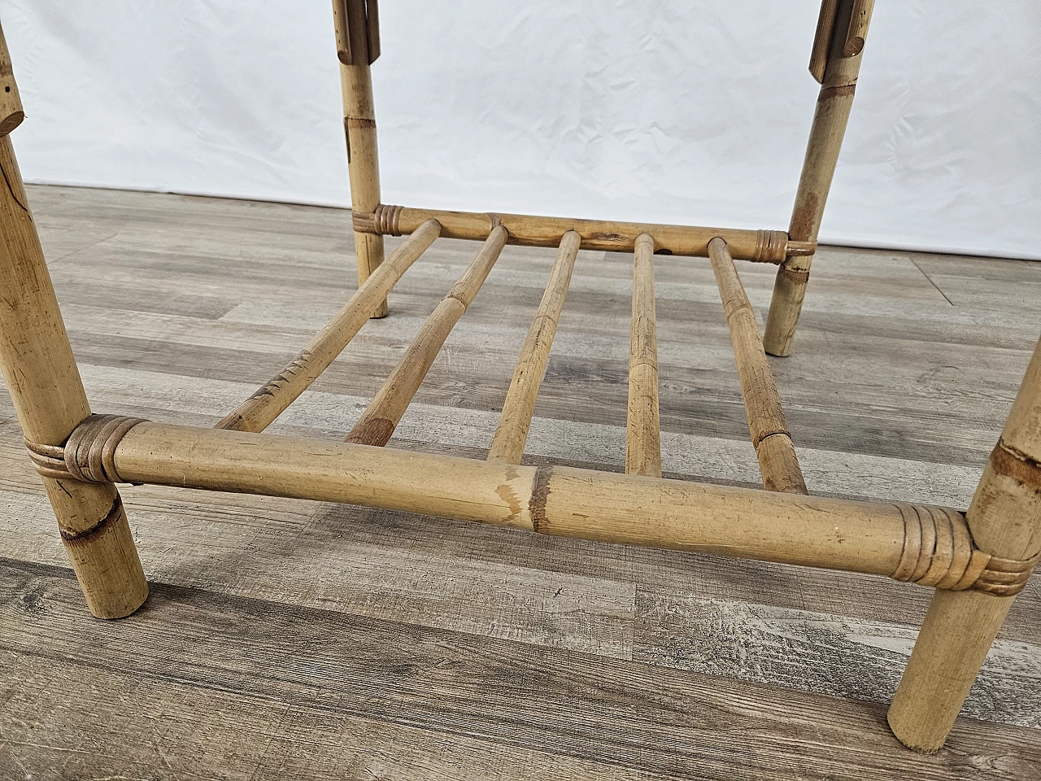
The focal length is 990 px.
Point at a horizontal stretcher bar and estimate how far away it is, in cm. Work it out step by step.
Location: (587, 233)
Endpoints: (353, 216), (815, 248)
Apparent size = √((815 − 353)² + (248 − 216)²) = 463 px
True size ≈ 35.4 cm
Distance = focal length × true size ÷ apparent size = 990 × 35.4 ÷ 463 = 75.7 cm
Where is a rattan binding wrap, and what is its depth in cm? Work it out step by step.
Location: (84, 451)
Endpoints: (37, 471), (144, 421)
Apparent size = √((144 − 37)² + (471 − 421)²) = 118 px
True size ≈ 5.1 cm
Distance = focal length × true size ÷ apparent size = 990 × 5.1 ÷ 118 = 42.8 cm
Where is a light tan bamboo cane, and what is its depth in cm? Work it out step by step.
Location: (527, 498)
Endpoints: (121, 448), (902, 542)
Apparent size = √((902 − 121)² + (542 − 448)²) = 787 px
True size ≈ 32.5 cm
Distance = focal length × true size ÷ apparent size = 990 × 32.5 ÷ 787 = 40.9 cm
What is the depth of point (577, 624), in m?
0.48
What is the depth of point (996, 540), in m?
0.39
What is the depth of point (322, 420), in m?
0.64
